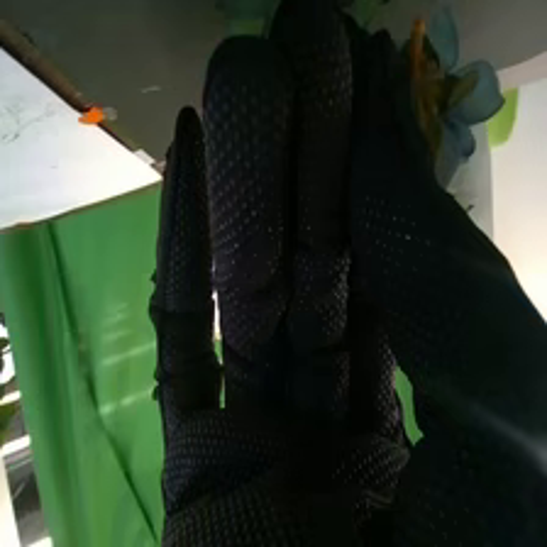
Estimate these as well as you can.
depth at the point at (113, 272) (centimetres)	111
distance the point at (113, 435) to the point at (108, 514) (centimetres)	20
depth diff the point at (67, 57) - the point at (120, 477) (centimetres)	-108
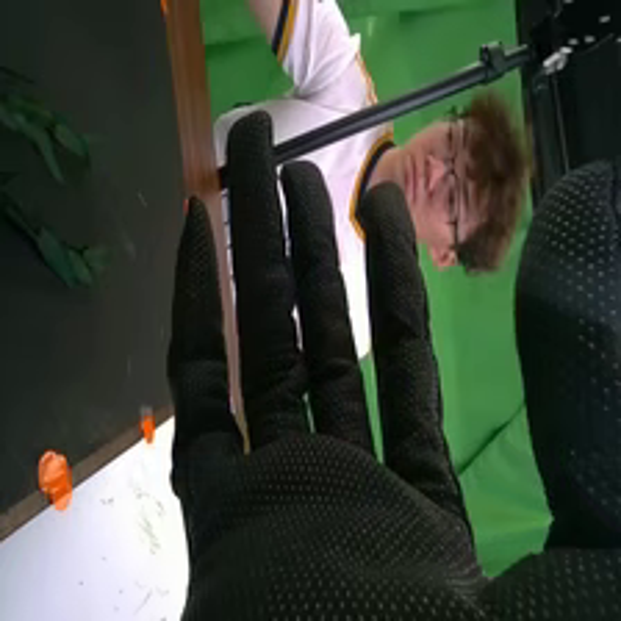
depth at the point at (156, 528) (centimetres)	25
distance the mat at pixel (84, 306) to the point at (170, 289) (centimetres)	11
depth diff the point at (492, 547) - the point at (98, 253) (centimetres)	104
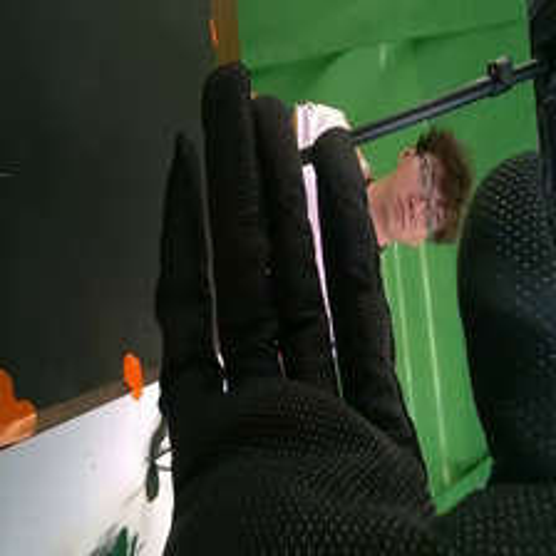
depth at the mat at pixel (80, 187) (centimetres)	18
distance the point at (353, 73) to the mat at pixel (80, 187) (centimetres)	111
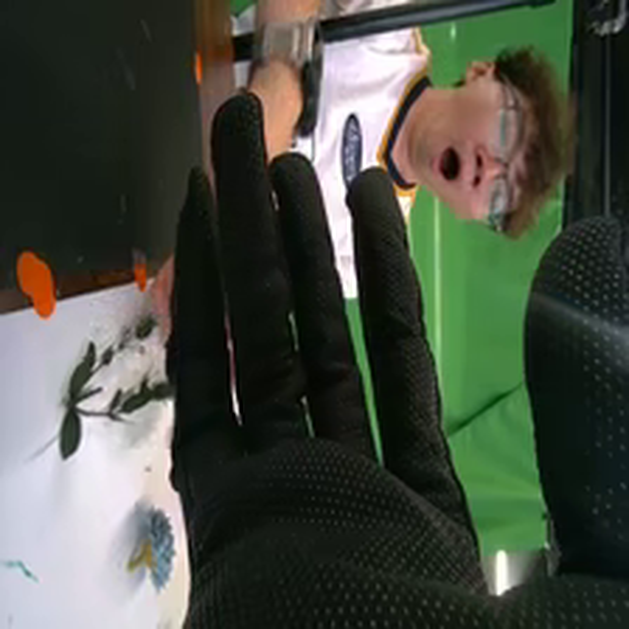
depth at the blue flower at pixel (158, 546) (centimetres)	23
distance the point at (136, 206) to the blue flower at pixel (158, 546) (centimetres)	15
